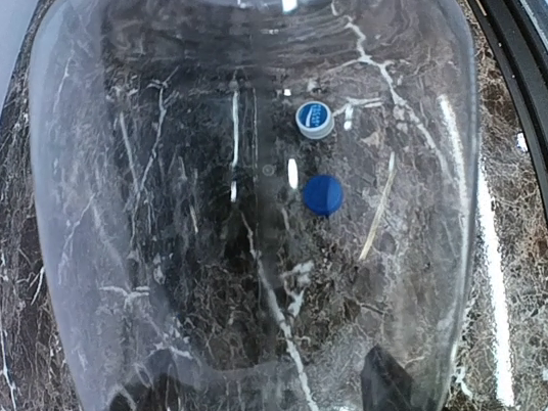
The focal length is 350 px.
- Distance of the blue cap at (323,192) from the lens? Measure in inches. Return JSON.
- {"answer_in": 10.4}
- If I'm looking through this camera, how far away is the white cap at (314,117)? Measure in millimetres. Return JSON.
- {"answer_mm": 288}
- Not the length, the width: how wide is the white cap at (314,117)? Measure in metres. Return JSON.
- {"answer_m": 0.032}
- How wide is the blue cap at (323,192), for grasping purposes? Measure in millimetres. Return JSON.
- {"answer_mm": 30}
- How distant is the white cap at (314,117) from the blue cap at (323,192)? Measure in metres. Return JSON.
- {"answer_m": 0.066}
